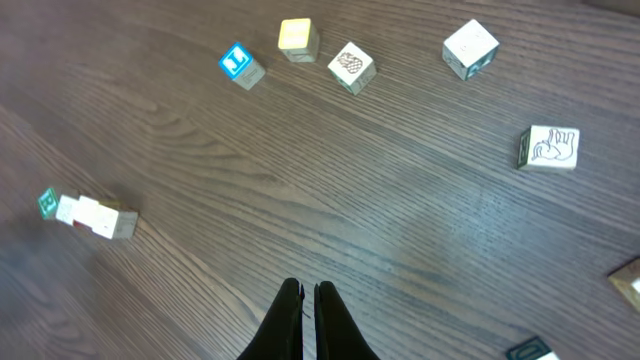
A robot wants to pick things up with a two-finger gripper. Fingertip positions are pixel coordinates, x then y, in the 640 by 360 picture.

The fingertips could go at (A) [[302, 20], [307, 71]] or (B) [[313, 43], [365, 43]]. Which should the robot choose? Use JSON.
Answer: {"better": "A", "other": "finger_hits_object"}

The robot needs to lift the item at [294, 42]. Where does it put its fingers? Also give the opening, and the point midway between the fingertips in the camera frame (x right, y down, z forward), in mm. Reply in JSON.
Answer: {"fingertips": [[298, 76], [306, 16]], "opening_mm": 64, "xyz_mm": [-15, -135, 330]}

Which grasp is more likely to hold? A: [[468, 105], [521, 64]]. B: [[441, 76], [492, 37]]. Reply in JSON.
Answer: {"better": "B", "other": "misses"}

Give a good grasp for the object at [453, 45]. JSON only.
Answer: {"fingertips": [[453, 30], [477, 85]]}

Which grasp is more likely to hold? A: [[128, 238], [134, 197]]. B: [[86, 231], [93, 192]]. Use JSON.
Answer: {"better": "B", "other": "off_balance"}

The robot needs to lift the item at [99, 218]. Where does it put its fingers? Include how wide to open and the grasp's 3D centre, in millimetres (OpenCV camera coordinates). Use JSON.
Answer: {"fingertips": [[88, 234], [99, 188]], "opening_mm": 57, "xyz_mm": [-273, 40, 393]}

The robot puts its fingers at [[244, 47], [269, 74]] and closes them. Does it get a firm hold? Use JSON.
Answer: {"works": true}

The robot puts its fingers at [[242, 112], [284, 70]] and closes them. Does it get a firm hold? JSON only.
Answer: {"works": false, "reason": "misses"}

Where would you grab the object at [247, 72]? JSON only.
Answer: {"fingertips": [[229, 87], [264, 53]]}

